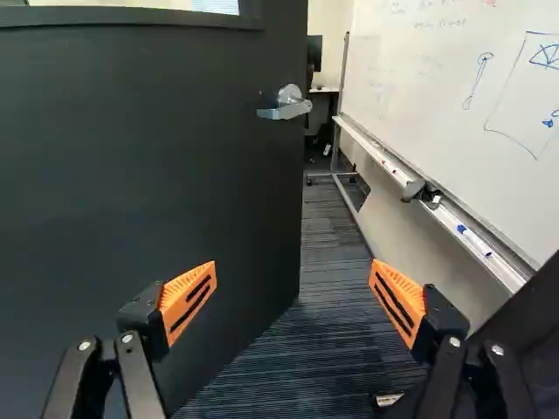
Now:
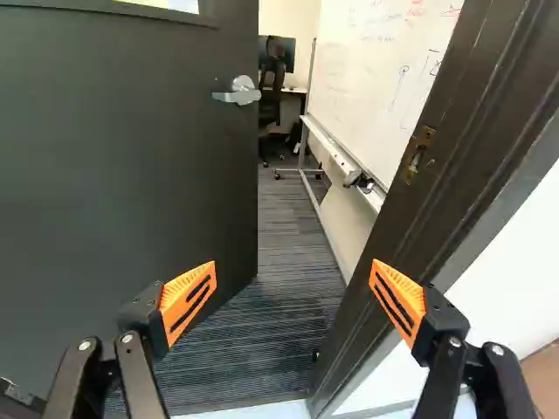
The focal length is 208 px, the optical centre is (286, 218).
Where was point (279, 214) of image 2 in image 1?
[314, 224]
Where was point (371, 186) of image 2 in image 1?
[438, 199]
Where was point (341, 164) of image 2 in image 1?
[393, 172]
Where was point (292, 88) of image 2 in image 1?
[319, 88]
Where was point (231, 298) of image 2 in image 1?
[273, 322]
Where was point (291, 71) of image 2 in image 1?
[318, 69]
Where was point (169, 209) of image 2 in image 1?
[210, 243]
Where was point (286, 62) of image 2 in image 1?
[314, 61]
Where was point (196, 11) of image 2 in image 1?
[236, 12]
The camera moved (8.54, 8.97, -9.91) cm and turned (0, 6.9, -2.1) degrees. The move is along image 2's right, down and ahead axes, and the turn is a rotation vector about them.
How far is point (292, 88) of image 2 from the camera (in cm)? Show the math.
Match in image 1: (319, 88)
Lens distortion: small
Corrected for the turn = (319, 88) rotated by (0, -6.9, 2.1) degrees = (298, 91)
Disparity in x = 298 - 292 = 6 px, too small to triangulate
Depth by eye ~ 270.8 cm
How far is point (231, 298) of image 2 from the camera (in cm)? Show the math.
Match in image 1: (273, 322)
Lens distortion: small
Corrected for the turn = (273, 322) rotated by (0, -6.9, 2.1) degrees = (244, 323)
Disparity in y = 323 - 298 = 25 px
Pixels from centre = 323 - 218 = 105 px
Depth = (focal length * move down - pixels from centre * move ahead) / disparity = (208 * 8.97 - 105 * (-9.91)) / 25 = (1865.76 - (-1040.55)) / 25 = 2906.31 / 25 = 116.3 cm
